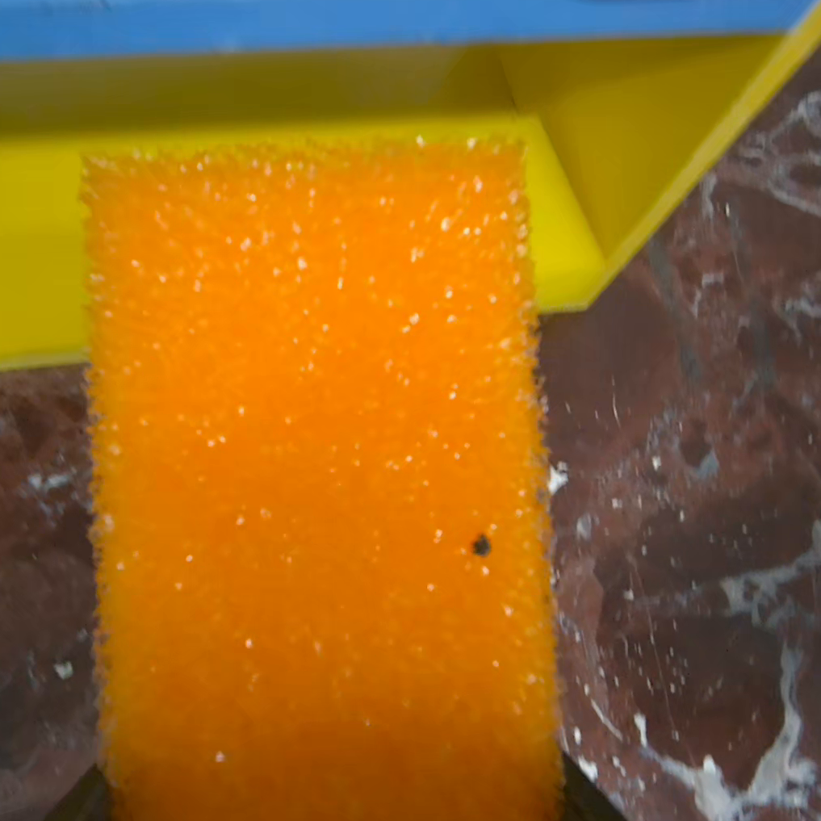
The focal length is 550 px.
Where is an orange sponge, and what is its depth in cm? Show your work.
Pixel: (319, 445)
Edge pixels: (97, 553), (548, 538)
Apparent size = √((548 − 97)² + (553 − 538)²) = 451 px
Actual size ≈ 6.6 cm
Depth = focal length × actual size / apparent size = 550 × 6.6 / 451 = 8.0 cm
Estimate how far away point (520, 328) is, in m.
0.084
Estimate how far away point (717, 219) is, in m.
0.305
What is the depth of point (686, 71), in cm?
18.7
